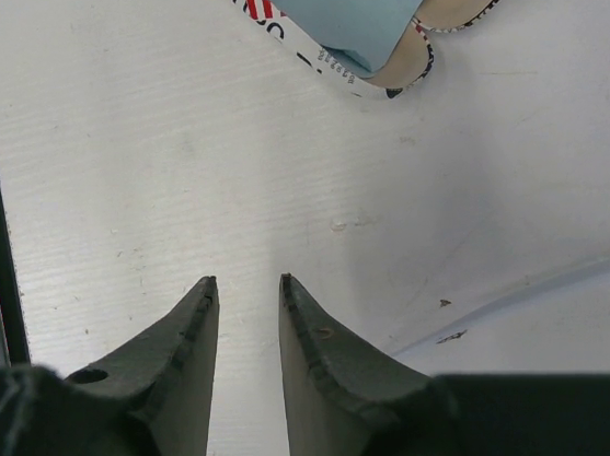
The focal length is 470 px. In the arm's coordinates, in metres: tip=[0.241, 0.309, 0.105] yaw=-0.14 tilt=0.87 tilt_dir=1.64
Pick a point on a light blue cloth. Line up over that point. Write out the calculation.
Light blue cloth: at (348, 3)
Going straight down, the gripper lands at: (289, 269)
Error right in the image ≈ 0.030 m
Error up in the image ≈ 0.119 m
Image right, in the arm's axes = (cos(yaw), sin(yaw)) = (cos(-0.14), sin(-0.14)) = (0.990, -0.140)
Image up, in the arm's axes = (-sin(yaw), cos(yaw)) = (0.140, 0.990)
Move = error right × image right + error up × image up = 0.030 × (0.990, -0.140) + 0.119 × (0.140, 0.990) = (0.046, 0.114) m
Target = tip + move = (0.241, 0.309) + (0.046, 0.114) = (0.287, 0.423) m
Distance to move = √(0.046² + 0.114²) = 0.123 m
Already lined up (within 0.02 m)? 0.123 ≥ 0.02, so no
